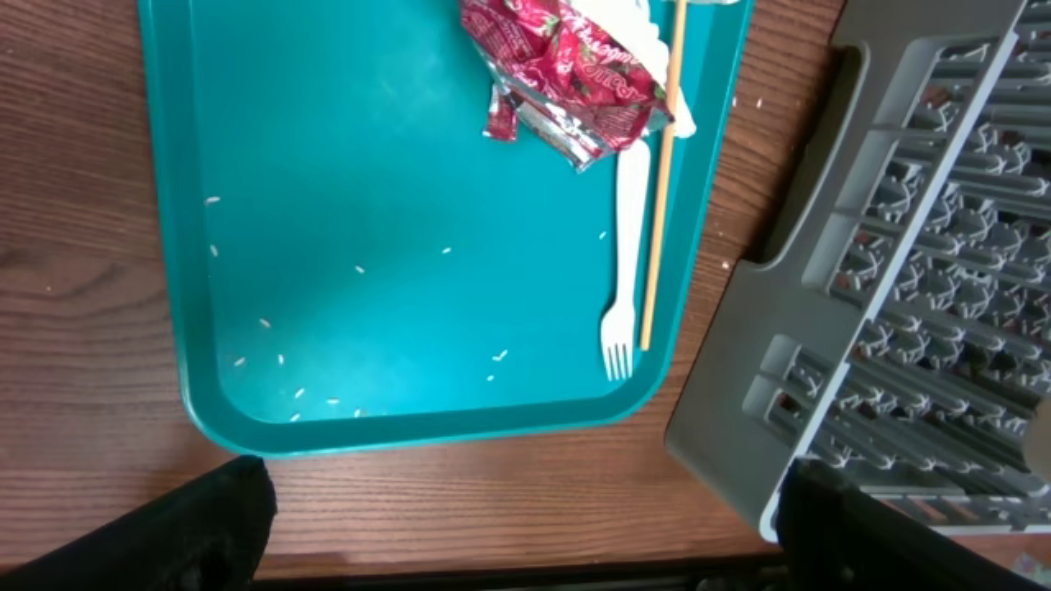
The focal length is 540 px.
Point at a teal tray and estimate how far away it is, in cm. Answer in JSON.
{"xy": [319, 96], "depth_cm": 25.8}
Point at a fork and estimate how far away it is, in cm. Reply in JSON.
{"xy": [621, 337], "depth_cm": 36.8}
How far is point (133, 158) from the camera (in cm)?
24.4
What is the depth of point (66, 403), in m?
0.27
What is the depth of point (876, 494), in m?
0.46
